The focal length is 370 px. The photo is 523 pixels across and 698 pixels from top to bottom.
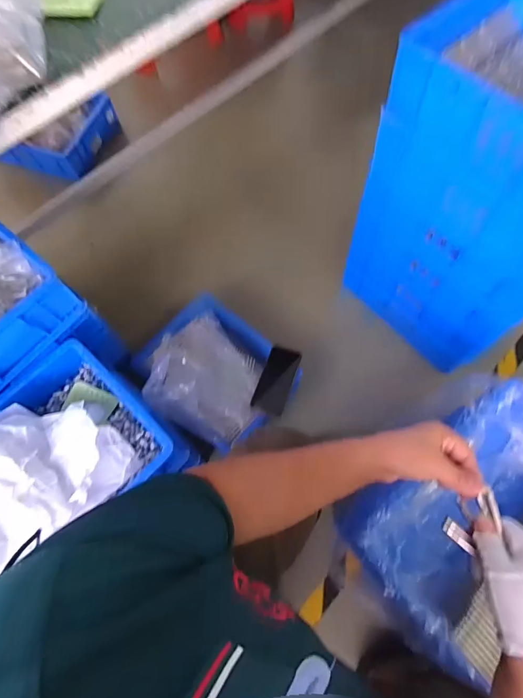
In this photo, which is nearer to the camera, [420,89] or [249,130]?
[420,89]

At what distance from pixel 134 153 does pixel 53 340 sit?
853mm

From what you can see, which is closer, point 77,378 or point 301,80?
point 77,378

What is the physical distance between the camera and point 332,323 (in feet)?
3.428

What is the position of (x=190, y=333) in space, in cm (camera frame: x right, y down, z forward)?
(-17.4, -3.8, 92.8)

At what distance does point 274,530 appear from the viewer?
423 mm

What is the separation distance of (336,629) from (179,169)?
4.582 feet

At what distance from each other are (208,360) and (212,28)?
56.55 inches

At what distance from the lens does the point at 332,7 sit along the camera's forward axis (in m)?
1.478

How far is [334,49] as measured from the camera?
61.00 inches

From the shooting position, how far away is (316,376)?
1.046 metres

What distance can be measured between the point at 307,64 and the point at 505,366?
144.5cm

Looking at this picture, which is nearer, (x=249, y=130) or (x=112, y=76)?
(x=112, y=76)

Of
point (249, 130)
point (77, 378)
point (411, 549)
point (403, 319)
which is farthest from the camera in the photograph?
point (249, 130)

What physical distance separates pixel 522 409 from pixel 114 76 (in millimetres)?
750

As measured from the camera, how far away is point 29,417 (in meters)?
0.641

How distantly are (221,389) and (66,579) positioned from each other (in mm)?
672

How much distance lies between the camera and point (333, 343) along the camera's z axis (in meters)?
1.041

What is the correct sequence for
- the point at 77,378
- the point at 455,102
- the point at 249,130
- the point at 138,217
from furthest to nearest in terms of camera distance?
the point at 249,130 > the point at 138,217 > the point at 77,378 > the point at 455,102

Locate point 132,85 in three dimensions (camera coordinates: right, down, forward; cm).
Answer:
(-44.0, -90.1, 131.3)

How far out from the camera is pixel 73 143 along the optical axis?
47.64 inches

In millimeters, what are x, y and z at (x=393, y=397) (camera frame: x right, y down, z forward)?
(351, 129, 977)

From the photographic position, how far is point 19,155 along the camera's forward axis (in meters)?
1.208
